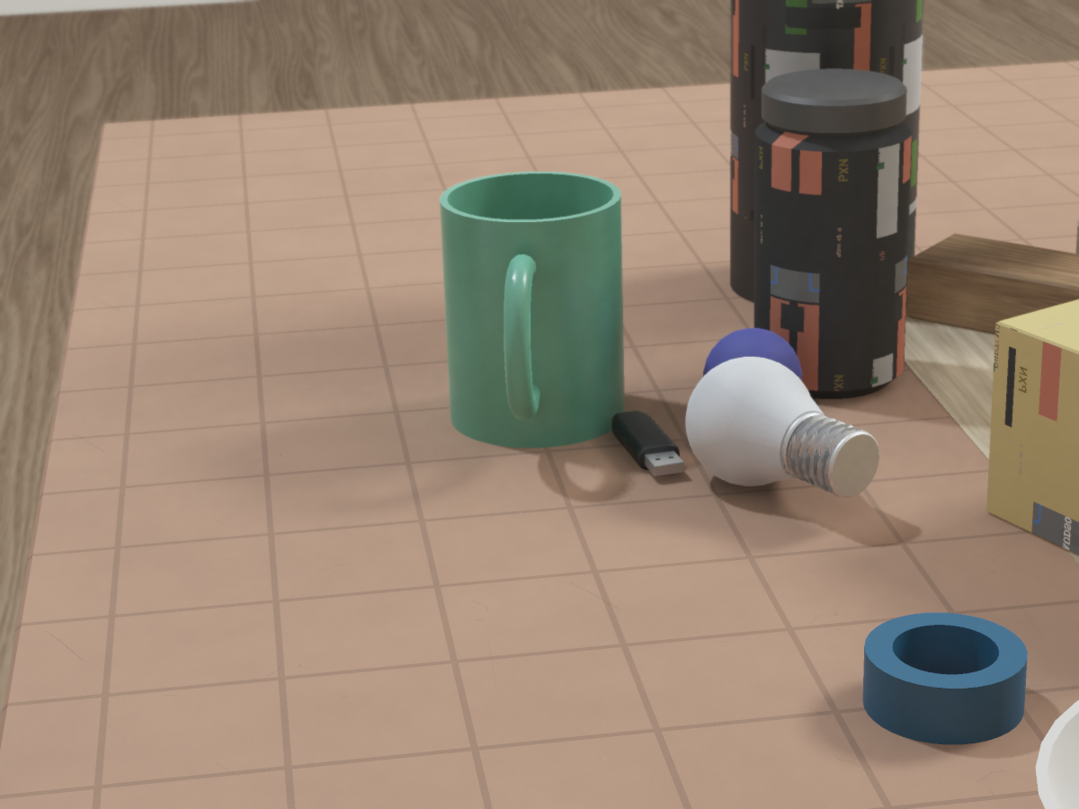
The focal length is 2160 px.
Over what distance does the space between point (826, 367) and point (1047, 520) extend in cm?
15.1

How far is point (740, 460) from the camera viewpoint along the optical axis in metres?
0.799

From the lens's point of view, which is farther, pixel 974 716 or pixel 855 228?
pixel 855 228

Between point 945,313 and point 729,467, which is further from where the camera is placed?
point 945,313

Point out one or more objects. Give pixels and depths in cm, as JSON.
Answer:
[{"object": "bulb", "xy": [774, 431], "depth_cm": 78.8}]

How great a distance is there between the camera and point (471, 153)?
1.291 meters

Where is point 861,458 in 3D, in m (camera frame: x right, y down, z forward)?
(0.116, 0.020, 0.777)

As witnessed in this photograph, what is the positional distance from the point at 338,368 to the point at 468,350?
0.369 feet

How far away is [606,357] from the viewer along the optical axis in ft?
2.836

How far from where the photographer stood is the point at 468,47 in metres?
4.600

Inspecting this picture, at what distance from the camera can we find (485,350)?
85.4 cm

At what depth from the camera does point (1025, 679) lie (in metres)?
0.651

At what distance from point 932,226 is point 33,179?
2.817 m

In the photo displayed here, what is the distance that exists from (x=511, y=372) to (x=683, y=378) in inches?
5.41

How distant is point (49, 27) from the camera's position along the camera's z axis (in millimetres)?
4933

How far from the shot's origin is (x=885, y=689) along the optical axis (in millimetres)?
647

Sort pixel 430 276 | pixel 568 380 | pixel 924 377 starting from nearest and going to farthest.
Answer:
pixel 568 380 < pixel 924 377 < pixel 430 276

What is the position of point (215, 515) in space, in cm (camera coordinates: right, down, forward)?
(-12.2, 4.2, 81.2)
